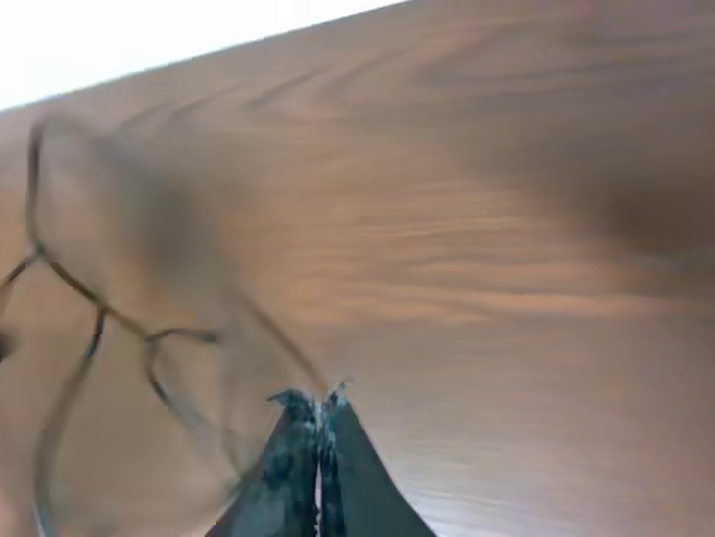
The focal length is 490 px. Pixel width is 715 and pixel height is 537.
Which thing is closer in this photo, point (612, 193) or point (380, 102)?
point (612, 193)

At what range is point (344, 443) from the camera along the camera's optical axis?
7.5 cm

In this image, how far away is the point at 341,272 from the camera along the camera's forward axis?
45.3cm

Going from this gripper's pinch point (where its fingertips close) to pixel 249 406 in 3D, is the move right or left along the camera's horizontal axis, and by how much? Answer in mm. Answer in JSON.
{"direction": "left", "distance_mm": 90}

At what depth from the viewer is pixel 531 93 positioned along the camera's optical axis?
1.487 feet

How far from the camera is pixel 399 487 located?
0.383 meters

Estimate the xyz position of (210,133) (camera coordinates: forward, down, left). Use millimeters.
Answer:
(556, -160, 174)

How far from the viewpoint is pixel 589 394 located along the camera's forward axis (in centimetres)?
36.8

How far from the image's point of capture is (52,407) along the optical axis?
0.503 meters

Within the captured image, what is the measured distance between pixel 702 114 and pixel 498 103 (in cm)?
15.3

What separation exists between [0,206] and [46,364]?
27.4 centimetres

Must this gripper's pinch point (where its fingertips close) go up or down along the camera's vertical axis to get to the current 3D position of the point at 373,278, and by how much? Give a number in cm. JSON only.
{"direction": "up", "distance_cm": 2.6}

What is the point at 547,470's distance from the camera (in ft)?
1.181

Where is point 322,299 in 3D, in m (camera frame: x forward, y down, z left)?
(0.451, 0.028, 0.034)

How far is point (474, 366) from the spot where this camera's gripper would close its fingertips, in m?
0.321

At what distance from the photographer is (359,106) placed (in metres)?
0.505

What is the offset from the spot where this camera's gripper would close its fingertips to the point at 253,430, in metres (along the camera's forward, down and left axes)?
(0.336, 0.112, 0.084)

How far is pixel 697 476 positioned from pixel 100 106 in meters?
0.741

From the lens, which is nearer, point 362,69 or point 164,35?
point 362,69

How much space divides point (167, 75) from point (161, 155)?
123mm

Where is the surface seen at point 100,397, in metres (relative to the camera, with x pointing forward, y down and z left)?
(0.489, 0.138, 0.274)

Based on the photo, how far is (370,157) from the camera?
48.2 cm

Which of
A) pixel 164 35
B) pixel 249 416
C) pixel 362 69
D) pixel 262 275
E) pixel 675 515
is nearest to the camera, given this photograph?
pixel 675 515

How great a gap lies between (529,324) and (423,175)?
16.3 centimetres

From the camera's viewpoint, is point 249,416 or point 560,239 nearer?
point 560,239

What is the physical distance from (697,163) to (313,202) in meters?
0.317

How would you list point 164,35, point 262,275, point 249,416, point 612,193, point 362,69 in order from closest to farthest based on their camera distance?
point 612,193 → point 249,416 → point 262,275 → point 362,69 → point 164,35
